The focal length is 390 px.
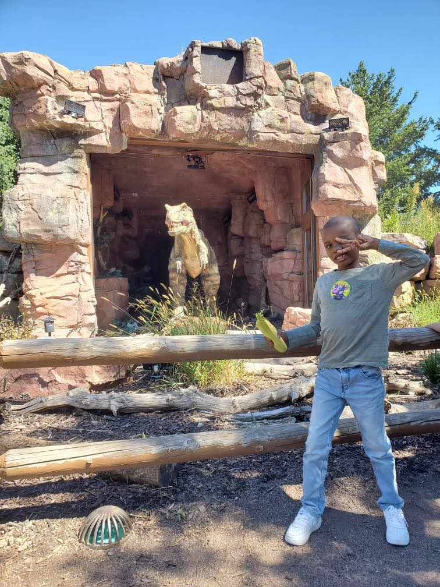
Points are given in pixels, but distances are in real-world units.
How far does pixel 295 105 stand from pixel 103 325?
5.07 m

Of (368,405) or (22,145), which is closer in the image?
(368,405)

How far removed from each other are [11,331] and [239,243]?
21.9 ft

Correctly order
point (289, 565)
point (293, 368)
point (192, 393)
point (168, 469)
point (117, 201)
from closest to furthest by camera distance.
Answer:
point (289, 565) < point (168, 469) < point (192, 393) < point (293, 368) < point (117, 201)

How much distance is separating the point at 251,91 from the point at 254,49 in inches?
24.8

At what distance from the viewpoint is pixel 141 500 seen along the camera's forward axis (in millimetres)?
2365

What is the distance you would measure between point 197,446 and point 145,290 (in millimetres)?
8417

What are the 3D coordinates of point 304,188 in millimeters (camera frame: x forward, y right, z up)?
(7324, 1598, 1972)

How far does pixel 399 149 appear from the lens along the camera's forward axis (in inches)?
687

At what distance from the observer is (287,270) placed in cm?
776

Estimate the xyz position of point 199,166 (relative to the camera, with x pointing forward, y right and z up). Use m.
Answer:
(8.09, -0.42, 2.64)

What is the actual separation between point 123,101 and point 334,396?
529cm

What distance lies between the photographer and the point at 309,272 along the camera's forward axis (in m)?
7.17

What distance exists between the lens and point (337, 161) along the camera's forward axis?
6.05m

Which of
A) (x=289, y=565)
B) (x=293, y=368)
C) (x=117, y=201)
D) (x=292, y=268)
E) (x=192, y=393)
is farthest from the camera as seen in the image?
(x=117, y=201)

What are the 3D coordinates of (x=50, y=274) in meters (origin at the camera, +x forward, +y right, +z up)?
(5.63, -2.45, 0.27)

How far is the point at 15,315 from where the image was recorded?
646 cm

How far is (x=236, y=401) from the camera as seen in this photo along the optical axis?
3.70 m

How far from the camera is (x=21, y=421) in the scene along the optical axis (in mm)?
3518

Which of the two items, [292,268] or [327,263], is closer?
[327,263]

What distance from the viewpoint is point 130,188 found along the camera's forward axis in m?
9.73

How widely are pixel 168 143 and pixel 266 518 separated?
5.45m

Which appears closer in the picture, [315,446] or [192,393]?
[315,446]
